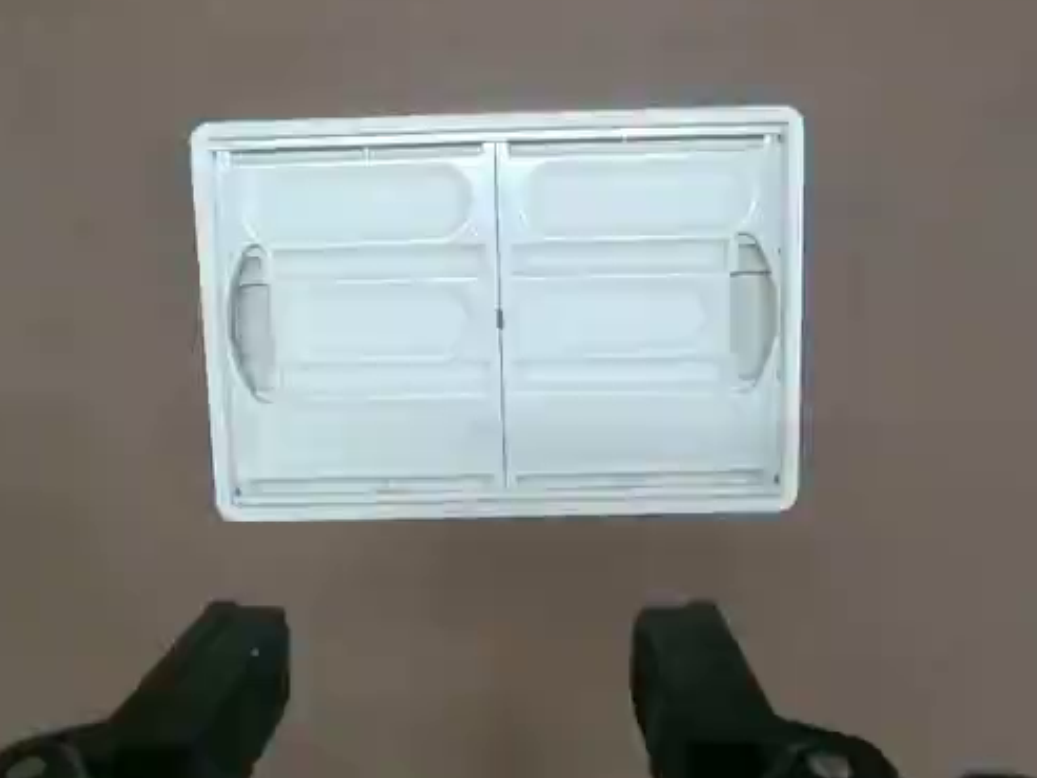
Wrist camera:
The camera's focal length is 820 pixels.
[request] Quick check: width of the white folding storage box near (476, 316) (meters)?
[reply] 0.278 meters
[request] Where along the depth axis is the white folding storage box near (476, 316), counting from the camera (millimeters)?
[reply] 577 millimeters
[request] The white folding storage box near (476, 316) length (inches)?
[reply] 16.6 inches
